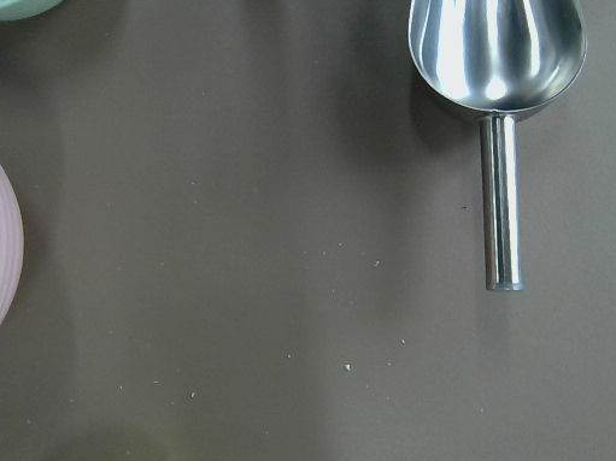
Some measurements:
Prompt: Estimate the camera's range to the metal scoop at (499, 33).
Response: About 31.6 centimeters.

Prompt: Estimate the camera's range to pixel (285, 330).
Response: About 34.7 centimeters.

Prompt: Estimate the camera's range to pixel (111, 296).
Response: About 35.6 centimeters.

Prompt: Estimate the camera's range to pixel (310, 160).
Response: About 34.9 centimeters.

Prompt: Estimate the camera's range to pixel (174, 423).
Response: About 35.0 centimeters.

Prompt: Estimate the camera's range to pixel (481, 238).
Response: About 33.9 centimeters.

